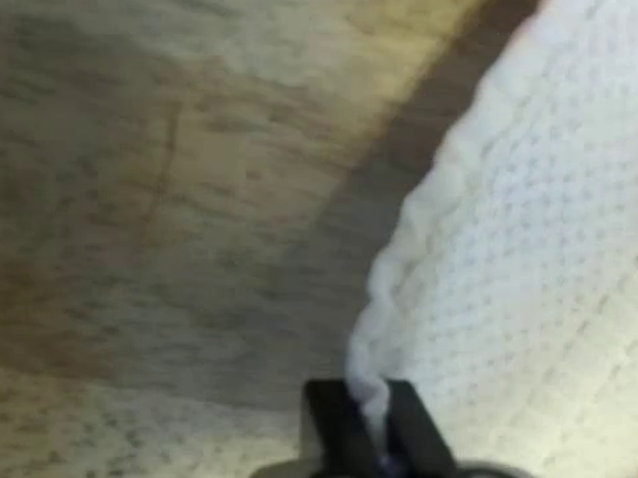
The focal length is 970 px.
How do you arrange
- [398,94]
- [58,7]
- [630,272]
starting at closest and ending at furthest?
[58,7]
[398,94]
[630,272]

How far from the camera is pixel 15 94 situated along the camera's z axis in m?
0.152

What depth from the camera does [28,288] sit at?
16.6 centimetres

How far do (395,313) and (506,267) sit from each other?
2.3cm

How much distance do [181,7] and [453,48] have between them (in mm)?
47

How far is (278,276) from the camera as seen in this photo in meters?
0.179

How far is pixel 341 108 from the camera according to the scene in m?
0.170

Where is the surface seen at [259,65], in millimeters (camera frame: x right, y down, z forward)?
(-10, -28, 162)

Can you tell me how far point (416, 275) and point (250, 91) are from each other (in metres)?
0.046

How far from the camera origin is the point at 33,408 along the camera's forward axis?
176 mm

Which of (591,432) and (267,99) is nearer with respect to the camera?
(267,99)

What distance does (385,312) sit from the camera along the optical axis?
0.592 ft

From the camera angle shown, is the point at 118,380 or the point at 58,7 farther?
the point at 118,380

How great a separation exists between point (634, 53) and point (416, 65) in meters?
0.039

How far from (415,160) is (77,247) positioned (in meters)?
0.062

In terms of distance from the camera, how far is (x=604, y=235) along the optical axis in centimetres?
19.3

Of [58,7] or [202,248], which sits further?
[202,248]

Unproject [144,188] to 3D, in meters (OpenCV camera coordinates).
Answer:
(-0.030, -0.009, 0.165)

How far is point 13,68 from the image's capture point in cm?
15.0

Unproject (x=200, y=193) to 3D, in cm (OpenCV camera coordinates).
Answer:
(-2.1, -0.8, 16.8)

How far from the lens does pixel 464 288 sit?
18.7 cm

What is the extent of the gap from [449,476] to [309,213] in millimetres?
60

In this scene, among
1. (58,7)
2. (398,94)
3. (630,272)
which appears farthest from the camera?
(630,272)
